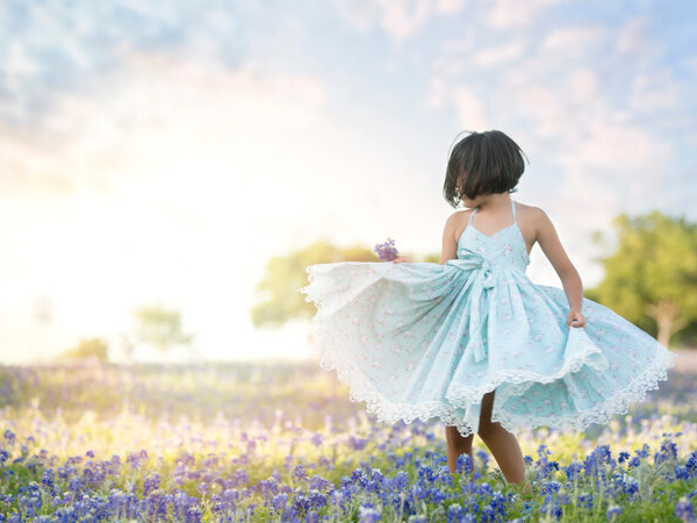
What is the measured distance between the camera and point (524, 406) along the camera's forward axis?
390 cm

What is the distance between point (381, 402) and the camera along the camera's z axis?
3.84 metres

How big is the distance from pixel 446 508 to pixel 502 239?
1.66 m

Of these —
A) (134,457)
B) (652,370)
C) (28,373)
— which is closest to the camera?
(652,370)

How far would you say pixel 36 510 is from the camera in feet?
12.3

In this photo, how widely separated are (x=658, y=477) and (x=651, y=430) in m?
3.91

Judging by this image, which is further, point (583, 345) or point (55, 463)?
point (55, 463)

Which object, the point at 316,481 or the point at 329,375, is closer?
the point at 316,481

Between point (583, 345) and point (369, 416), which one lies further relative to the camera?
point (369, 416)

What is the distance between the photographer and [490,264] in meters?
4.09

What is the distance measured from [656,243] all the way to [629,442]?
4423cm

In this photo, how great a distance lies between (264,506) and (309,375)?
24.8 feet

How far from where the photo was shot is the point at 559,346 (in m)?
3.70

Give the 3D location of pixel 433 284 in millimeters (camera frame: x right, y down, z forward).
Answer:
(524, 139, 4058)

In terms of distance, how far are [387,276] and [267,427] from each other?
13.4 feet

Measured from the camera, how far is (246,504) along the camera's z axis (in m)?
4.10

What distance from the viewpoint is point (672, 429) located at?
6.72m

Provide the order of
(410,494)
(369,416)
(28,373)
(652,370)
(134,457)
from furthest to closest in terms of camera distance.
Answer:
(28,373) > (369,416) > (134,457) > (652,370) > (410,494)

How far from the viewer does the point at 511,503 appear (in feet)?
10.7

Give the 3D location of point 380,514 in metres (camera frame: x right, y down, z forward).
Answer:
(0.14, 1.13, 2.95)

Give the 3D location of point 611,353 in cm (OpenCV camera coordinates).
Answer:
(158, 56, 396)

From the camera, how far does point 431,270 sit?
4.08 m

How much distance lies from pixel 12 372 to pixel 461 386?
957 centimetres
